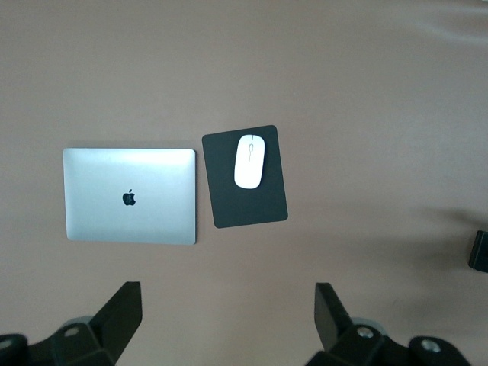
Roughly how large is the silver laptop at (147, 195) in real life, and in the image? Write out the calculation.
Real size: about 30.4 cm
Endpoints: (64, 195), (195, 196)
Size in pixels = sqrt((195 - 64)^2 + (196 - 195)^2) = 131 px
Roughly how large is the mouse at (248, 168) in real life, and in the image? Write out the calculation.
Real size: about 11.4 cm
Endpoints: (246, 188), (252, 135)
Size in pixels = sqrt((252 - 246)^2 + (188 - 135)^2) = 53 px
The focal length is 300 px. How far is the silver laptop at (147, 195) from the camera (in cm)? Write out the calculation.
Depth = focal length * real size / size in pixels = 300 * 30.4 / 131 = 69.6 cm
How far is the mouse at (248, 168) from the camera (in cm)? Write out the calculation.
Depth = focal length * real size / size in pixels = 300 * 11.4 / 53 = 64.5 cm
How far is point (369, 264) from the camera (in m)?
0.64
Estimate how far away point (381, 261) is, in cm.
64.0
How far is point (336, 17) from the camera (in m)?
0.61
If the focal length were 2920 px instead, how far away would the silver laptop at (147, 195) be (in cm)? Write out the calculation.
Depth = focal length * real size / size in pixels = 2920 * 30.4 / 131 = 677.6 cm
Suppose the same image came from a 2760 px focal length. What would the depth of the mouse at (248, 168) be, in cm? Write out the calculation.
Depth = focal length * real size / size in pixels = 2760 * 11.4 / 53 = 593.7 cm
